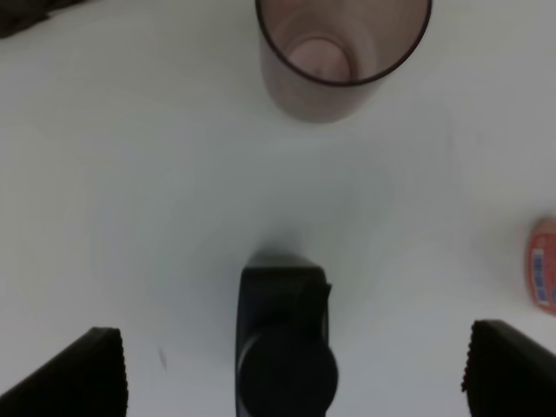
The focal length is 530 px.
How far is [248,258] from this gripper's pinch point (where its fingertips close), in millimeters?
158

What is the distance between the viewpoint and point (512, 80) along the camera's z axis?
285 millimetres

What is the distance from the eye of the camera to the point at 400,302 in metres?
0.282

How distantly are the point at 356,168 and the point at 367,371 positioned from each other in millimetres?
108

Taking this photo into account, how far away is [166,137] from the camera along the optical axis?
280 mm

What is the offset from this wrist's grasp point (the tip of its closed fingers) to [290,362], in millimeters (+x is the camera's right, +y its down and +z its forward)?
(-1, 15, 34)

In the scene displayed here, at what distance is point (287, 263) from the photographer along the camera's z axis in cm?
28.0

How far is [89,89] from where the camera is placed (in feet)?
0.915

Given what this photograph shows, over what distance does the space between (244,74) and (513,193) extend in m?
0.157

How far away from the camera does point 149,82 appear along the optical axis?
0.280 meters

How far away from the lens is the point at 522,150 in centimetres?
28.5

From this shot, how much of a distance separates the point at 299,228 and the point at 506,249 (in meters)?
0.111

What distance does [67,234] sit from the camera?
0.278 m

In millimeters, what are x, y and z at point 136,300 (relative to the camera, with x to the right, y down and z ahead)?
(-77, 47, 279)

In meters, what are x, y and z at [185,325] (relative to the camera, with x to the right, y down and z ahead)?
(-0.051, 0.060, 0.279)

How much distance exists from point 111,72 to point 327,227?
14.0 centimetres

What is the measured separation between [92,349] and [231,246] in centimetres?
17.4

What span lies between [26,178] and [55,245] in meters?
0.038

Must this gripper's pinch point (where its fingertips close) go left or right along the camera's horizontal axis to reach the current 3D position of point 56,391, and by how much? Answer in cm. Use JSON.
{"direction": "left", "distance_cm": 4.2}

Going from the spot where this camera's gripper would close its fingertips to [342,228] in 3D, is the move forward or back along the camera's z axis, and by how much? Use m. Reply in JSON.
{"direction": "forward", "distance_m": 0.158}

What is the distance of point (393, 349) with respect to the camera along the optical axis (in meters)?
0.281

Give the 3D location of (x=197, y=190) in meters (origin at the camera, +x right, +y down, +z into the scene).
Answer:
(-0.045, -0.011, 0.280)
